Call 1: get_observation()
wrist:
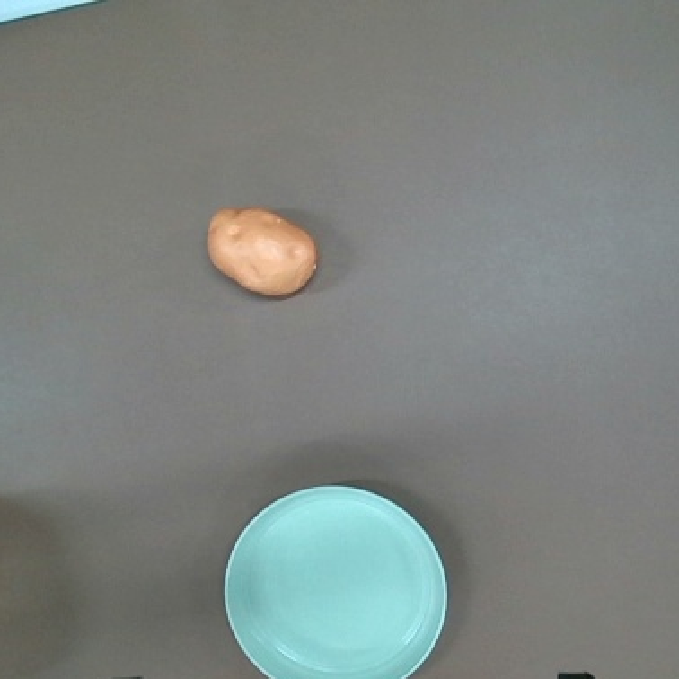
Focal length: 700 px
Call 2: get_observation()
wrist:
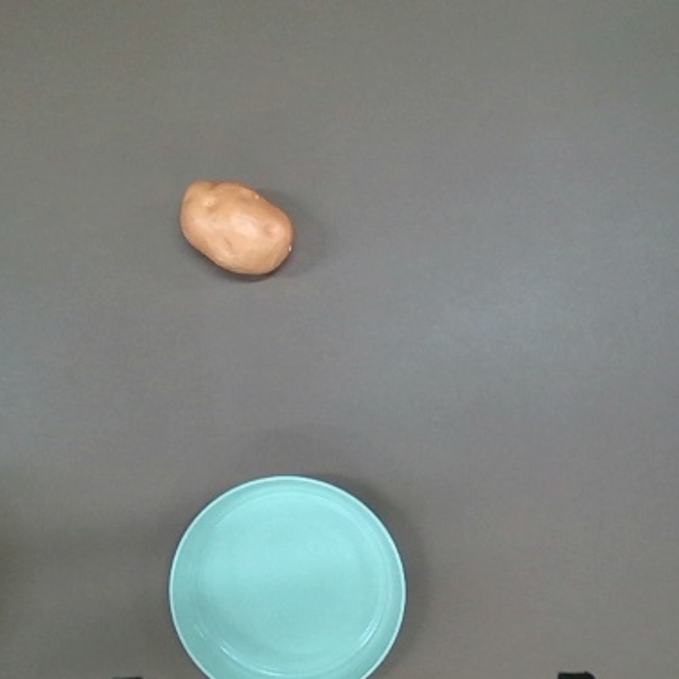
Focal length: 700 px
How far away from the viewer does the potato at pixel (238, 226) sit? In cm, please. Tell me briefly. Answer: Depth: 53.6 cm.
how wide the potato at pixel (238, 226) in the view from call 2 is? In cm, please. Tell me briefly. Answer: Close to 6.5 cm.
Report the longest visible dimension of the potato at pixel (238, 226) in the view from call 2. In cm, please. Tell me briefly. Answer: 9.2 cm.
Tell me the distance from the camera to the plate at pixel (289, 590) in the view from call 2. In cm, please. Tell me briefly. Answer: 60.2 cm.
